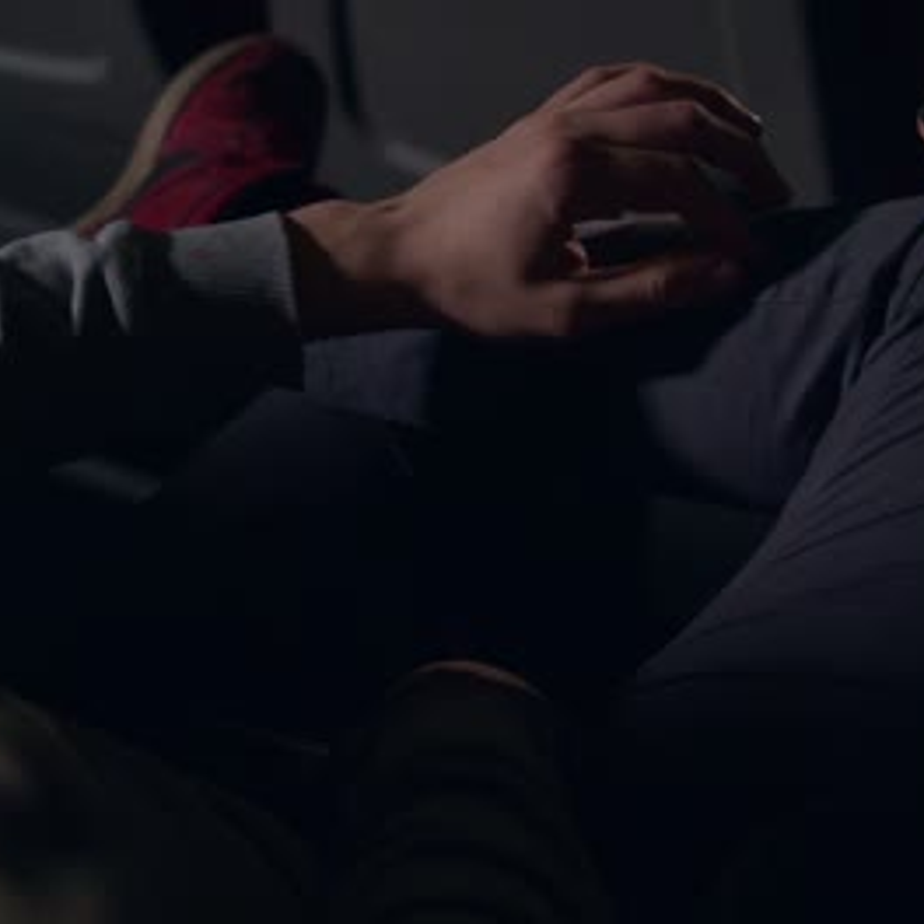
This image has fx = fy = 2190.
**Of pixel (918, 22) and pixel (698, 477), which sits deeper in the scene?**
Pixel (918, 22).

**closer to camera: pixel (757, 239) or the red sneaker?**
Pixel (757, 239).

**Could you estimate how far pixel (309, 449) is from the camera? I need it in centimetres. A rough figure will do.**
Approximately 96 centimeters.

**Distance, pixel (698, 477) to the red sneaker located at (222, 141)? I need it in centimetres. A rough figure will do.**
Approximately 36 centimeters.

